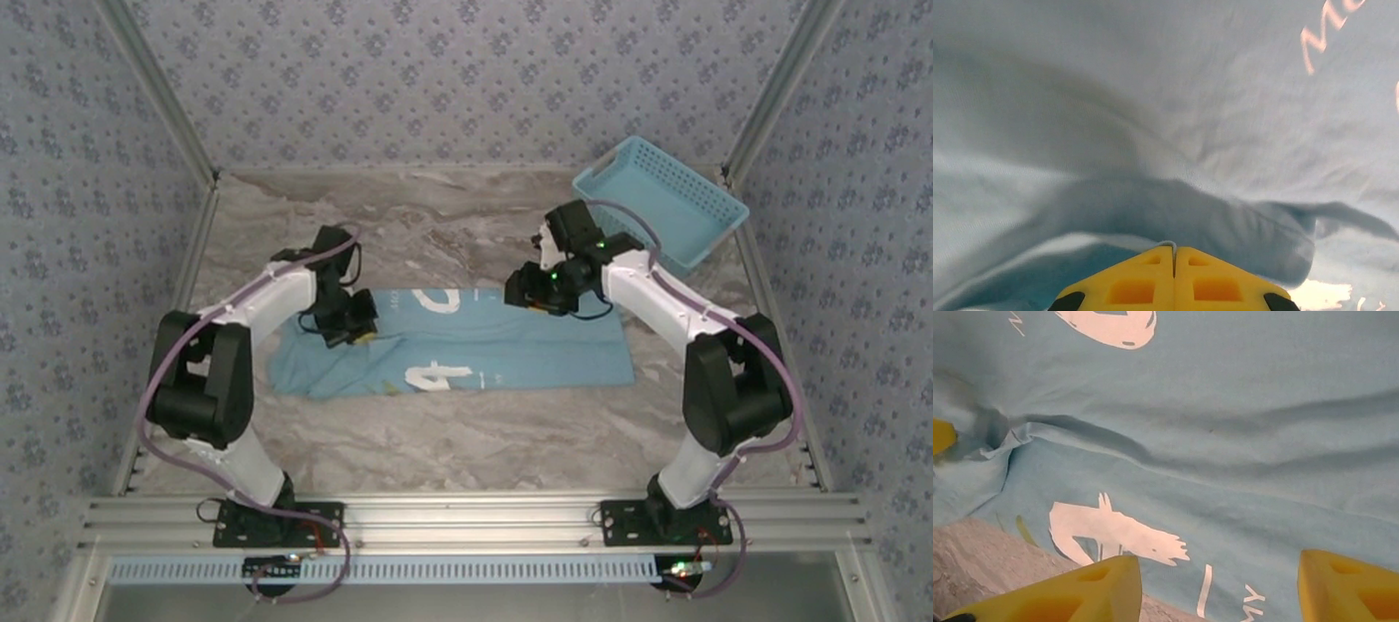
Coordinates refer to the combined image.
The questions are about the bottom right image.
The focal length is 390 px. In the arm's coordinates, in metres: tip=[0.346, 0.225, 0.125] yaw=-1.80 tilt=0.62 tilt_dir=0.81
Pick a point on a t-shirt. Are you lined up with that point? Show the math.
T-shirt: pixel (1293, 403)
Spot straight below the gripper: (1335, 468)
Offset right in the picture ~ -0.021 m
Offset up in the picture ~ 0.030 m
Picture right, in the arm's axes = (cos(yaw), sin(yaw)) = (cos(-1.80), sin(-1.80)) = (-0.227, -0.974)
Picture up, in the arm's axes = (-sin(yaw), cos(yaw)) = (0.974, -0.227)
Move = offset right * picture right + offset up * picture up = -0.021 * (-0.227, -0.974) + 0.030 * (0.974, -0.227) = (0.034, 0.014) m
New position = tip + move = (0.346, 0.225) + (0.034, 0.014) = (0.380, 0.239) m
Length of the move = sqrt(0.034**2 + 0.014**2) = 0.037 m
Lined up (within 0.02 m)? 0.037 >= 0.02, so no
